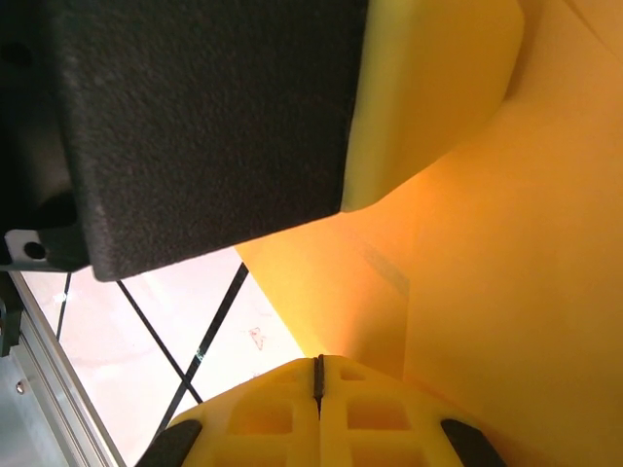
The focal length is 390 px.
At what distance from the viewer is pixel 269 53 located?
39 millimetres

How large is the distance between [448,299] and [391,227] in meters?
0.020

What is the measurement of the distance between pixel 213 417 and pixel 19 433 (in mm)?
356

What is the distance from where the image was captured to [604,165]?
6.2 centimetres

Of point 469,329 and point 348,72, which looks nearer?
point 348,72

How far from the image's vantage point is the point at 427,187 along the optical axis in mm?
81

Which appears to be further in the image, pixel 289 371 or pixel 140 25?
pixel 289 371

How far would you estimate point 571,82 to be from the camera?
0.206 ft

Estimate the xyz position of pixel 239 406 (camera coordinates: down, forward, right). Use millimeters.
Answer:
(30, 69, -13)

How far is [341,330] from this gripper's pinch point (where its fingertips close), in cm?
1.4

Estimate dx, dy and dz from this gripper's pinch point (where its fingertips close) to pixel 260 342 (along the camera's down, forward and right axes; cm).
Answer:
(-0.1, 2.9, -1.8)

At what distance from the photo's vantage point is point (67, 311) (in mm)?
223

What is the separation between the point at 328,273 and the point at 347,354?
0.022m

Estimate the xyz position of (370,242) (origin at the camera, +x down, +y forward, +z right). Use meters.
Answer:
(0.001, 0.092, 0.014)

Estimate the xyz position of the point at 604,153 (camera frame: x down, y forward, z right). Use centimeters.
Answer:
(-1.4, 6.2, 4.8)

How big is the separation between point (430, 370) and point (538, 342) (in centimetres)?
2.4

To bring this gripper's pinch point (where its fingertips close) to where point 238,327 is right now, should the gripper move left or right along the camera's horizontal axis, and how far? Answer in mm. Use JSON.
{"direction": "left", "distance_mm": 26}

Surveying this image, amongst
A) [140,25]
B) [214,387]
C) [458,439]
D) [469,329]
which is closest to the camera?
[140,25]

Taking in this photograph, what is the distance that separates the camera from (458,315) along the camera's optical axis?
0.081 meters

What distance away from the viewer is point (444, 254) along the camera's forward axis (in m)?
0.081

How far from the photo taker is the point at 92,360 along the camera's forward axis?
0.695 ft

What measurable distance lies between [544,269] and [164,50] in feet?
0.230

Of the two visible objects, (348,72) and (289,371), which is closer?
(348,72)

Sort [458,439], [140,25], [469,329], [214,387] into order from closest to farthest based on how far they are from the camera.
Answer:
[140,25]
[458,439]
[469,329]
[214,387]

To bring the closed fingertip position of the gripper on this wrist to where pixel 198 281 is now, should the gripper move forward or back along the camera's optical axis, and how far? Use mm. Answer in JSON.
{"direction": "forward", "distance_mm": 44}

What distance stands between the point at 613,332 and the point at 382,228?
0.047 metres

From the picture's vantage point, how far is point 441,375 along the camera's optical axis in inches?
3.39
